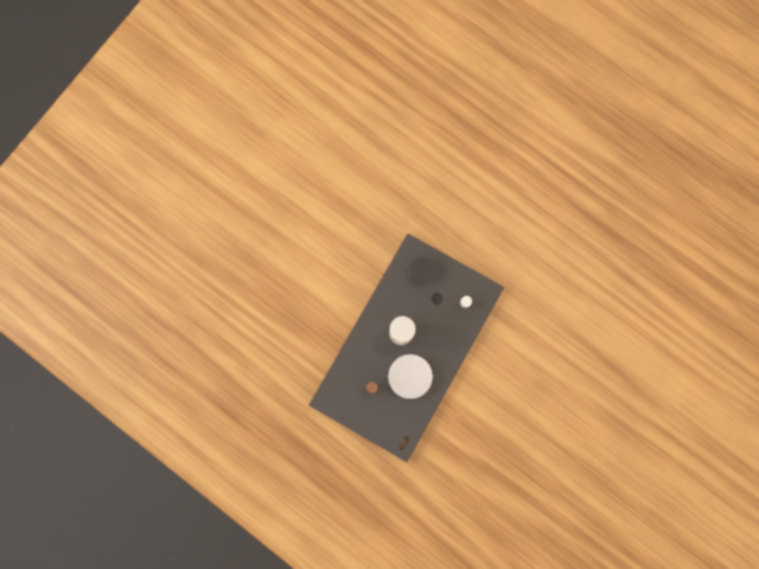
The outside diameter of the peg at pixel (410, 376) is 3.6 cm.
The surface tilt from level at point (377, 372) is 0°.
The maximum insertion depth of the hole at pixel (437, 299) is 0.5 cm.
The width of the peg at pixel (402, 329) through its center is 2.0 cm.
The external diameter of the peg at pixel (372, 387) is 0.9 cm.
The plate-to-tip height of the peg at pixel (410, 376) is 1.0 cm.
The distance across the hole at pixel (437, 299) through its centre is 1.0 cm.
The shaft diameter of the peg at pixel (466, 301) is 0.8 cm.
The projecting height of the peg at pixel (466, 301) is 1.3 cm.
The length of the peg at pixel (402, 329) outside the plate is 4.9 cm.
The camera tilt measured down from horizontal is 83°.
